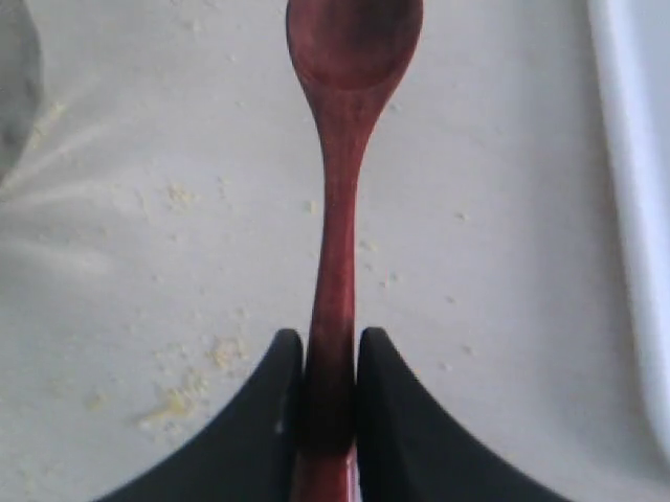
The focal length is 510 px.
Need to know if the spot at pixel (16, 218) is further from the camera than the dark reddish-brown wooden spoon seen at (337, 209).
=> Yes.
Between the spot at pixel (306, 440) and the spot at pixel (397, 223), what's closest to the camera?
=> spot at pixel (306, 440)
Please tell me the depth of the spot at pixel (554, 28) as seen from the camera. Give it in cm.
=> 20.0
